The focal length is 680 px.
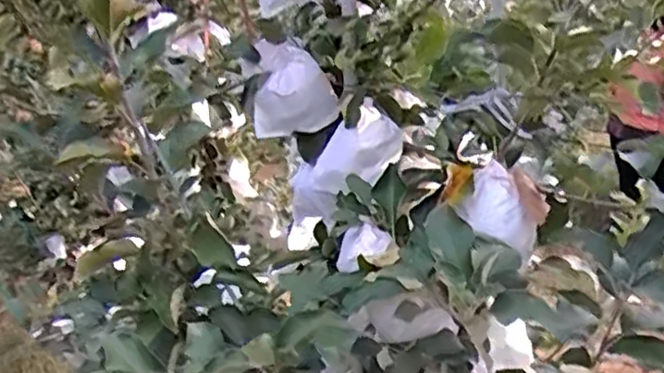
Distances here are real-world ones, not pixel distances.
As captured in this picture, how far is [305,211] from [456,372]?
0.377 meters

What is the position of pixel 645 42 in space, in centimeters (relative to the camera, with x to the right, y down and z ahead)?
(52.5, -24.3, 114.8)

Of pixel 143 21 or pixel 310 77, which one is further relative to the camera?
pixel 143 21

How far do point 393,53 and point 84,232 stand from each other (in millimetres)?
1627

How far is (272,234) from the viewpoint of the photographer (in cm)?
172.3

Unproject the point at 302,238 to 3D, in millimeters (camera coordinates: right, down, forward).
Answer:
(-73, 132, 1724)

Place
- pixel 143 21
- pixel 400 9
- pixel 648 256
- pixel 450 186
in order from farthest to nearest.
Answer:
pixel 143 21, pixel 400 9, pixel 450 186, pixel 648 256

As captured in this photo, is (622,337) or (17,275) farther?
(17,275)

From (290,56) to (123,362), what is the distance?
1.890ft

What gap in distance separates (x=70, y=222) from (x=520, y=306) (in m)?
2.098

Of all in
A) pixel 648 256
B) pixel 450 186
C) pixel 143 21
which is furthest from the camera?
pixel 143 21

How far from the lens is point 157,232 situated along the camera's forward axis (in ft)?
3.035

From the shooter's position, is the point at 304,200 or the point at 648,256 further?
the point at 304,200

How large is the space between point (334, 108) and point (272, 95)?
11.3 cm

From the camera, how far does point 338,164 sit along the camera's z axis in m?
1.022

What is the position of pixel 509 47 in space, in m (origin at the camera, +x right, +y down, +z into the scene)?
(0.183, -0.144, 0.706)

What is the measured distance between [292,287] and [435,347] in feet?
0.617

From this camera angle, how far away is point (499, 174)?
830 millimetres

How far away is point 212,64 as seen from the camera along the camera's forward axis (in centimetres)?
160.0

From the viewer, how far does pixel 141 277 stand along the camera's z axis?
0.905 m

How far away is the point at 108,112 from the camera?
0.961 metres

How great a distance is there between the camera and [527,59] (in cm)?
71.9

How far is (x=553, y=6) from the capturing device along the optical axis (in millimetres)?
656
